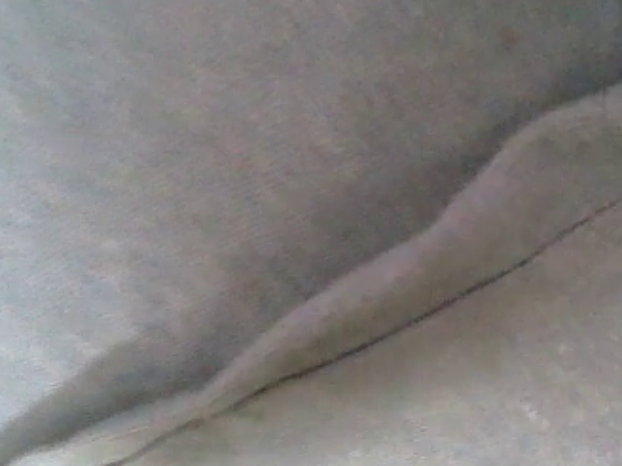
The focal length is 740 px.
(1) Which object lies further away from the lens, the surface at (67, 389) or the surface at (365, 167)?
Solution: The surface at (67, 389).
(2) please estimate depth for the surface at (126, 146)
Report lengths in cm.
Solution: It's 8.6cm away.
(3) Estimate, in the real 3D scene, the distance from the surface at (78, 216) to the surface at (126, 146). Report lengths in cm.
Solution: Close to 1.3cm.
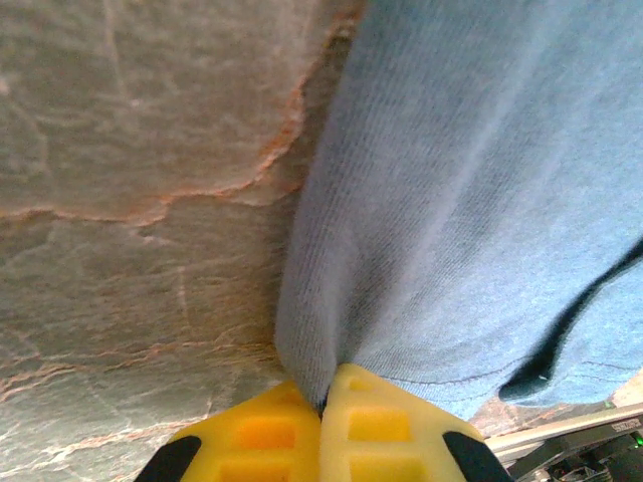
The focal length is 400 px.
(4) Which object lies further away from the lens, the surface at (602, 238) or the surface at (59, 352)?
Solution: The surface at (602, 238).
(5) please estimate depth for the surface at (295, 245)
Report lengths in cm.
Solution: It's 6.2cm away.
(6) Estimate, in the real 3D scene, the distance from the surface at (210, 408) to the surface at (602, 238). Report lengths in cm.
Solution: Close to 10.1cm.
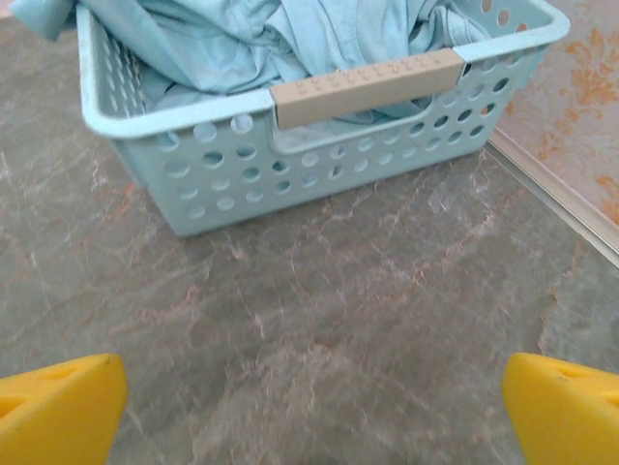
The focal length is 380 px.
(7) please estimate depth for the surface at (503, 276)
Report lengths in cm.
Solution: It's 18.9cm away.
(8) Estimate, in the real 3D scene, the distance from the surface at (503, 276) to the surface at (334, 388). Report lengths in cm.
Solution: Close to 10.2cm.
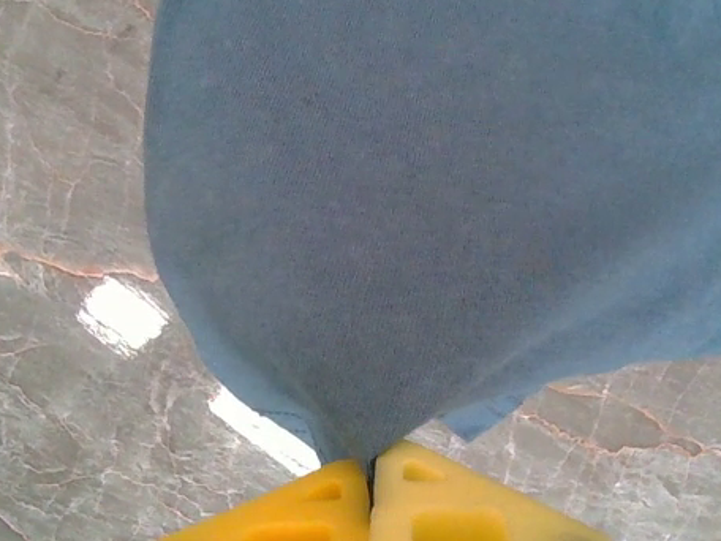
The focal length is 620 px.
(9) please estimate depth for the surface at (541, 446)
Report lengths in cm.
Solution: It's 19.4cm away.
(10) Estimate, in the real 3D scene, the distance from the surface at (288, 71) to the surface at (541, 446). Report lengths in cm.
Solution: Close to 13.5cm.
